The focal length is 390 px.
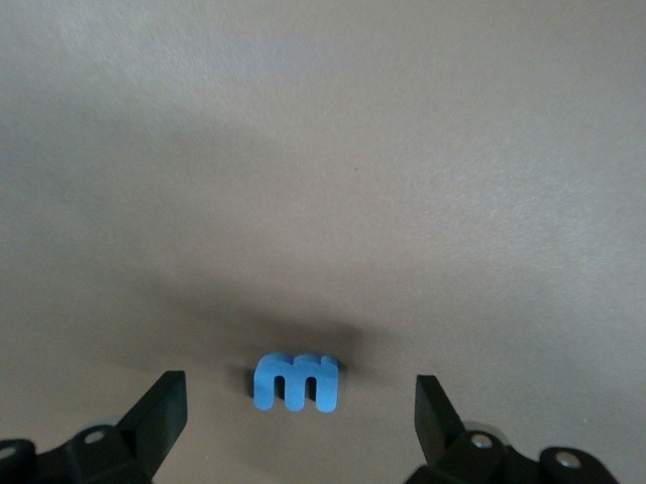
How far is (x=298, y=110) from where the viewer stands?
0.156 metres

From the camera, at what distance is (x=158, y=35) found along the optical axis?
15.0cm

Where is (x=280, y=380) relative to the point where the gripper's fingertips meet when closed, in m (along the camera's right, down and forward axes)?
(-0.010, -0.003, 0.009)

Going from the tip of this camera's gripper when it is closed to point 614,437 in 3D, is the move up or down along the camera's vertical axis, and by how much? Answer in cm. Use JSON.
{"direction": "down", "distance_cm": 2.8}

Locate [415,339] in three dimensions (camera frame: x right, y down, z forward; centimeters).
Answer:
(4.0, 4.1, 17.4)

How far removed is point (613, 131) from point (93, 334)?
236 mm

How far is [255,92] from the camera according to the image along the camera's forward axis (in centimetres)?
15.4

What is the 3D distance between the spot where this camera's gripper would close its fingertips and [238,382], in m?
0.031

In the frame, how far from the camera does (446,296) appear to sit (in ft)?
0.560

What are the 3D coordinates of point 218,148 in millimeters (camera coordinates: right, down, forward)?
(-43, -39, 157)

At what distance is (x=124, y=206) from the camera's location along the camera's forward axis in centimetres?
16.0

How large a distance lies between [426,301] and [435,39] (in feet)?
0.351

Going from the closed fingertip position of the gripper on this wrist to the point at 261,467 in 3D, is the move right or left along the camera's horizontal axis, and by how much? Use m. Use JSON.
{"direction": "left", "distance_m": 0.020}

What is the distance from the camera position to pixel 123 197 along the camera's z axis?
16.0 cm

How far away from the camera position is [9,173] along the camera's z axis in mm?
157

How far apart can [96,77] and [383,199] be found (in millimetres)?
123

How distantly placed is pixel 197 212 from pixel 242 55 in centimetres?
6.4

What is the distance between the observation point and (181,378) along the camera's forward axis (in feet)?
0.474

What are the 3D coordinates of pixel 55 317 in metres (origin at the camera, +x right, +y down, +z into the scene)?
(-0.117, 0.031, 0.168)

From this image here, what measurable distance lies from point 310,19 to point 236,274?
106 millimetres

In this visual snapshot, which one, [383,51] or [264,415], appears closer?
[383,51]

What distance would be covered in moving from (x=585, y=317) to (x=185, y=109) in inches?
7.62

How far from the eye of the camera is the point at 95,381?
174mm
